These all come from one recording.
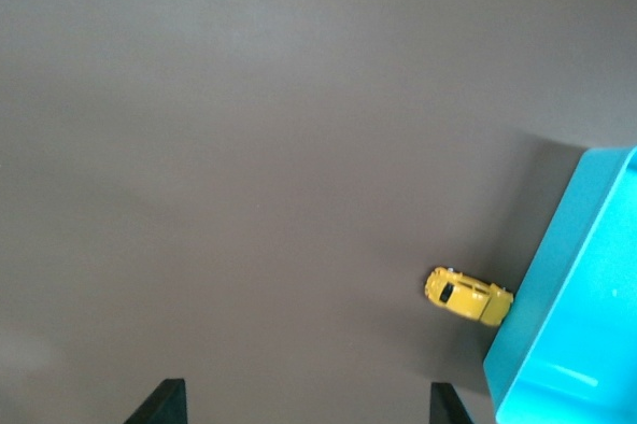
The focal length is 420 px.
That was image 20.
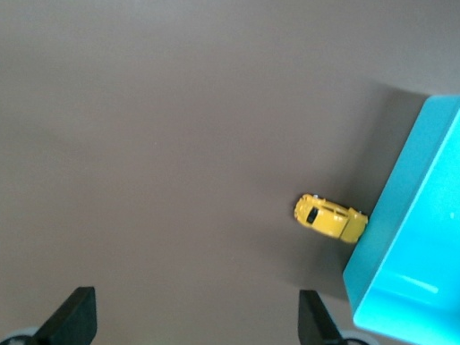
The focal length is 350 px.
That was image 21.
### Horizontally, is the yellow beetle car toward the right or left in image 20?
right

